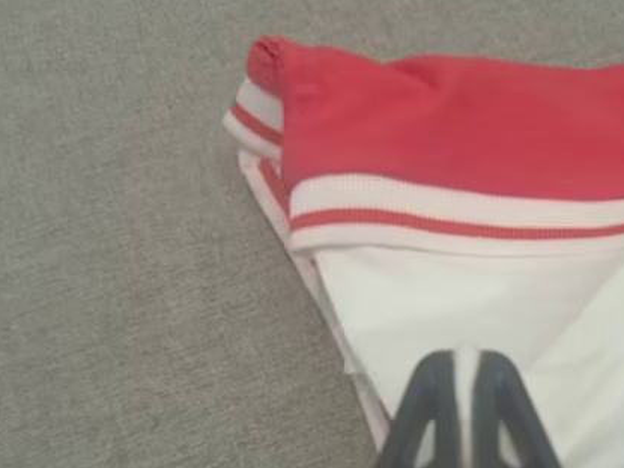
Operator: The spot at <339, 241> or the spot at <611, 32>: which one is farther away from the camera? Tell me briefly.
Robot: Looks like the spot at <611, 32>.
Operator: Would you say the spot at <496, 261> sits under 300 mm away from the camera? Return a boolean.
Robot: true
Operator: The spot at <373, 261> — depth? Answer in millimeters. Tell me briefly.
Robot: 154 mm.
